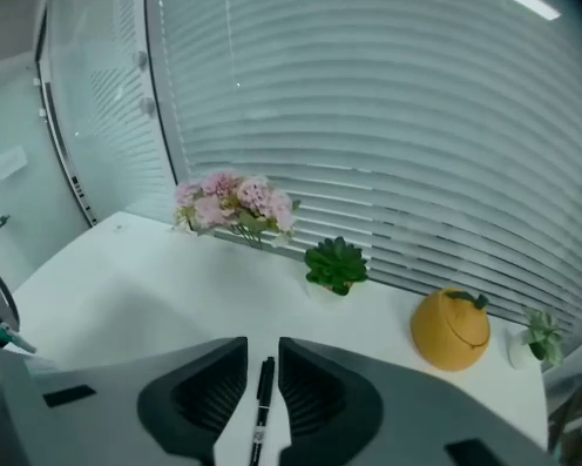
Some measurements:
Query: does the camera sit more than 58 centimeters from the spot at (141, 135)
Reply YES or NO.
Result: NO
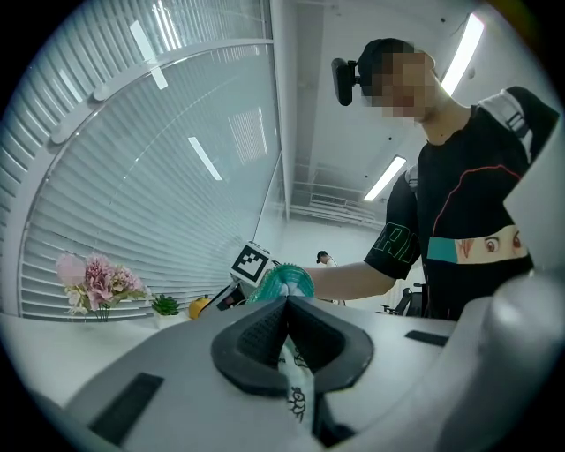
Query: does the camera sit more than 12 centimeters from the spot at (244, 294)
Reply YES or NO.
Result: YES
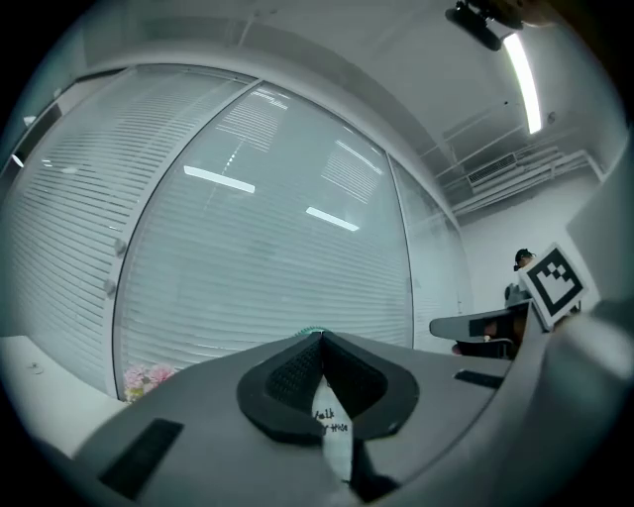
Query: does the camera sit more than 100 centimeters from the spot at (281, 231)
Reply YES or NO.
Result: NO
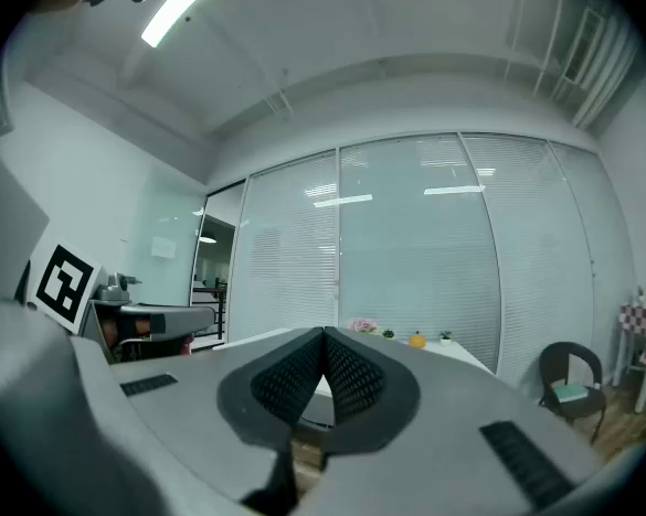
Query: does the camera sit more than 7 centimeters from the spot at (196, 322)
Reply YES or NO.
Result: YES
